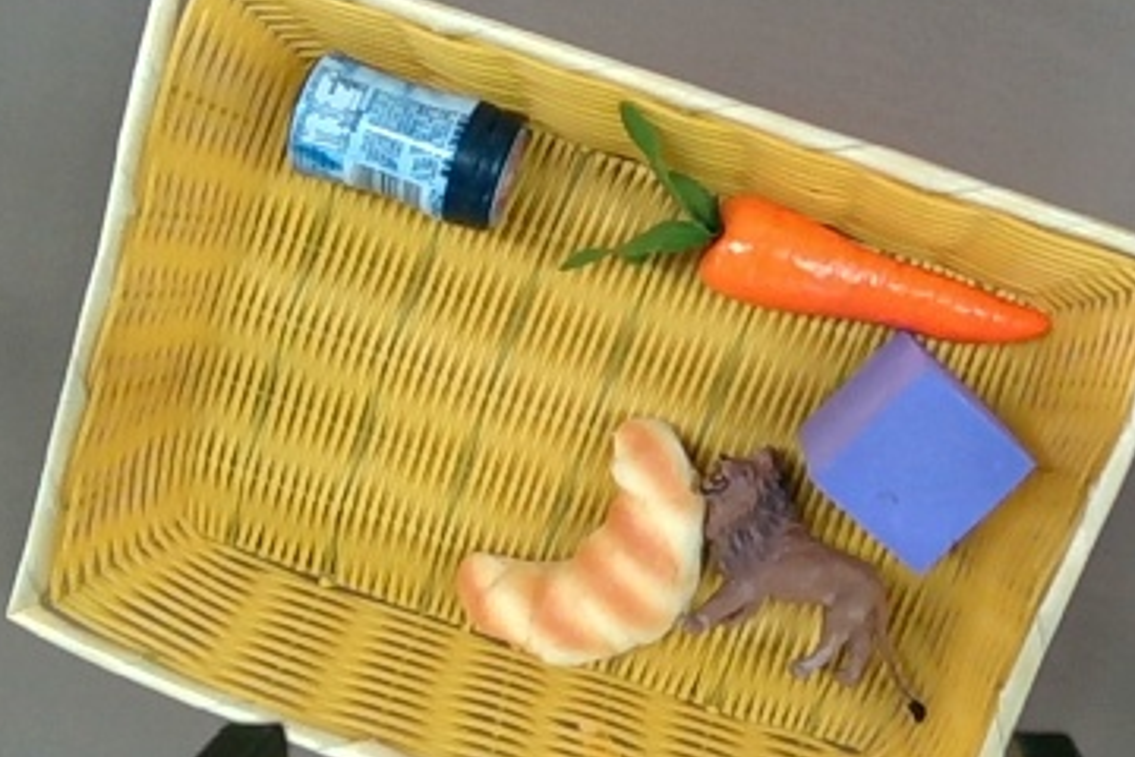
- Does a 5cm opening suffice to grasp the purple block located at [906, 449] across its width?
- Nope.
- What's the distance from my viewpoint to the purple block located at [906, 449]?
- 45.0cm.
